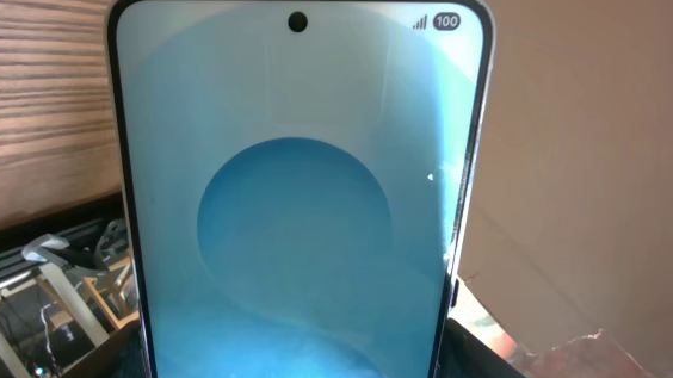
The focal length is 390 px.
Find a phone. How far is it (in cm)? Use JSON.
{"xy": [300, 94], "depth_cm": 7.5}
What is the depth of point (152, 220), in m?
0.081
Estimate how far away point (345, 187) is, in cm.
8.0
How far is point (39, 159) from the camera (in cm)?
26.1
